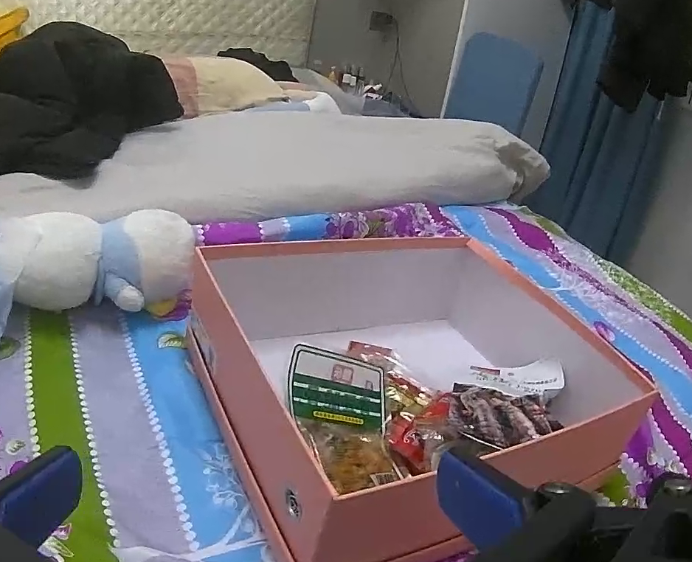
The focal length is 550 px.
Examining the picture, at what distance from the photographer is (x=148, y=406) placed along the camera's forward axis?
0.47 m

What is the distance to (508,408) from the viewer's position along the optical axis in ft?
1.49

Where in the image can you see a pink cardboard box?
(425, 518)

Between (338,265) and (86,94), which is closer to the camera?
(338,265)

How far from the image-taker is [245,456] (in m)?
0.41

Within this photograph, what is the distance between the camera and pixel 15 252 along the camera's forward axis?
483mm

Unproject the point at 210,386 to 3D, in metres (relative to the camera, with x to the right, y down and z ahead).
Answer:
(-0.118, 0.092, 0.472)

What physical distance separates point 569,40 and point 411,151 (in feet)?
5.95

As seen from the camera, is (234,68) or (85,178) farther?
(234,68)

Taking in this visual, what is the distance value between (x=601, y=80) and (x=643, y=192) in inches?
39.40

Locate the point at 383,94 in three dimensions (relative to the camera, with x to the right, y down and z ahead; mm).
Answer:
(173, -773, 2221)

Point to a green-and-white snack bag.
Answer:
[336,396]

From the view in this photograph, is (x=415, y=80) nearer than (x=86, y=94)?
No

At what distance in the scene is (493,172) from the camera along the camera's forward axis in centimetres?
117.9

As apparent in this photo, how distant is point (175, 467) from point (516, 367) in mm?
367

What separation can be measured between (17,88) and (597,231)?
2439 mm

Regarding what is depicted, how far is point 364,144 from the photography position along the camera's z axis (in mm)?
1074

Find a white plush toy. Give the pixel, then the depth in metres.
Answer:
[93,263], 0.524 metres

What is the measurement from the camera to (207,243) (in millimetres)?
676

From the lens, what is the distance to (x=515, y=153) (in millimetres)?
1241
